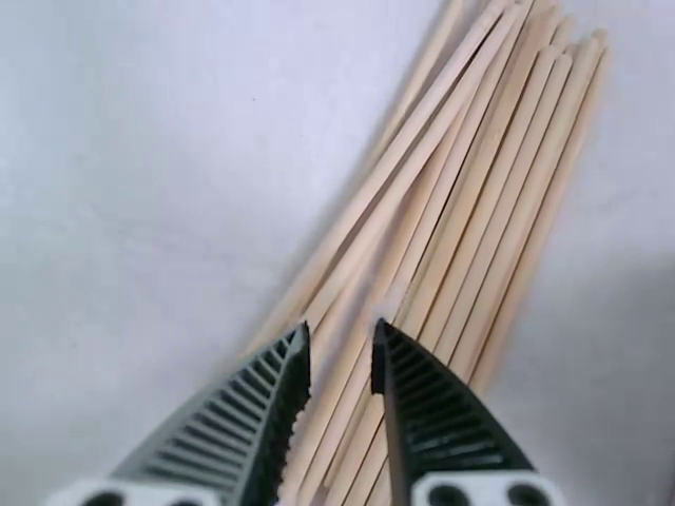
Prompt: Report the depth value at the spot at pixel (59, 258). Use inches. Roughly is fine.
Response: 6

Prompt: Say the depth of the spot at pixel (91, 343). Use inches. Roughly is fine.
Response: 6

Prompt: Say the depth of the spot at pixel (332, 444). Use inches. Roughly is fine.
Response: 6

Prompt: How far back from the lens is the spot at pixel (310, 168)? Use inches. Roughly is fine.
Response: 6

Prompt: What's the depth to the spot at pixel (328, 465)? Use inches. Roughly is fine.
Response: 6

